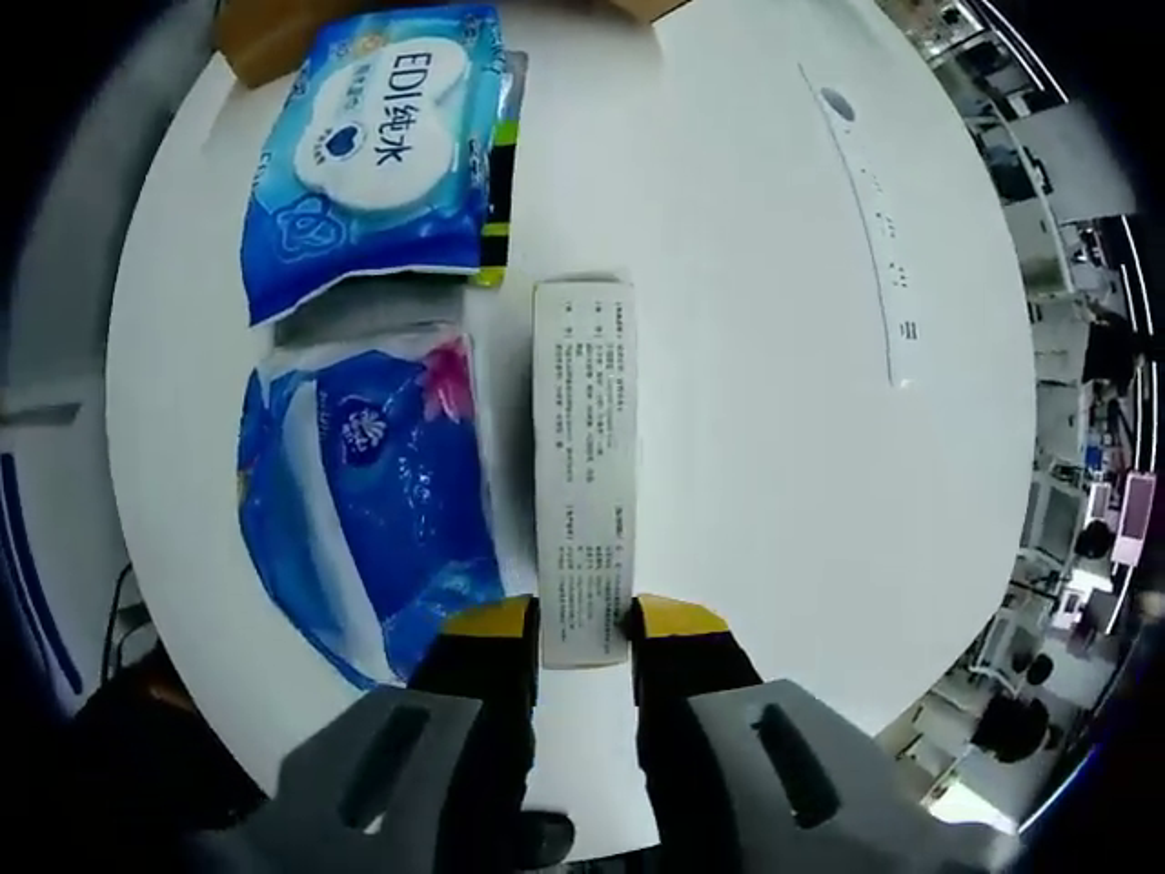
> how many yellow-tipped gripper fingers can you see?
two of them
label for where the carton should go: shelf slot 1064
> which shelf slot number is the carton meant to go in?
it should go in shelf slot 1064.
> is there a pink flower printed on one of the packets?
yes, near its top corner
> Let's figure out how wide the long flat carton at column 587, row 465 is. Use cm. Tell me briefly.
2.6 cm
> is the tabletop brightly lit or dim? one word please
bright
